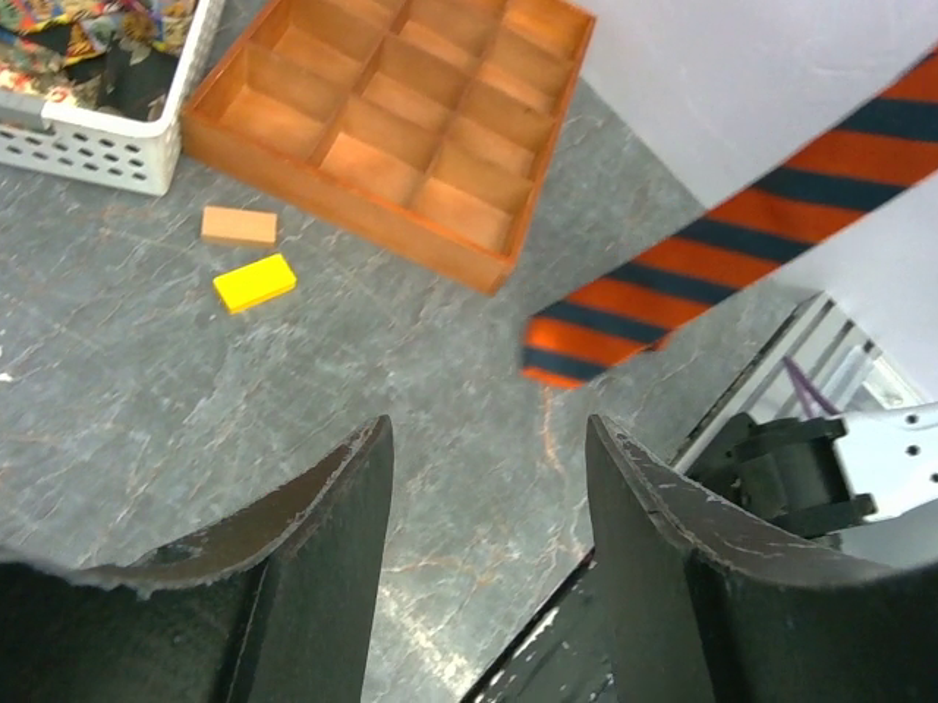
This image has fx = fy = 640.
in the photo, does the tray @ (403,135) have to go down or up to get to the yellow block @ (266,279)?
A: down
B: up
A

Hey, the gripper's getting a bit close to the yellow block @ (266,279) — which way should it scoot sideways to line up?
A: right
B: left
B

Which sideways direction, as seen in the image, moves the gripper away from the tray @ (403,135)?
A: right
B: left
A

Could you work out how the tray @ (403,135) must move to reach the wooden block @ (244,227), in terms of the camera's left/right, up/down and forward/back?
A: left by 0.106 meters / up by 0.088 meters / back by 0.062 meters
B: right by 0.106 meters / up by 0.088 meters / back by 0.062 meters
C: left by 0.106 meters / down by 0.088 meters / back by 0.062 meters
D: right by 0.106 meters / down by 0.088 meters / back by 0.062 meters
C

Will the fingertips go beyond the yellow block @ (266,279) if the gripper is pushed forward 0.5 meters?
A: No
B: Yes
B

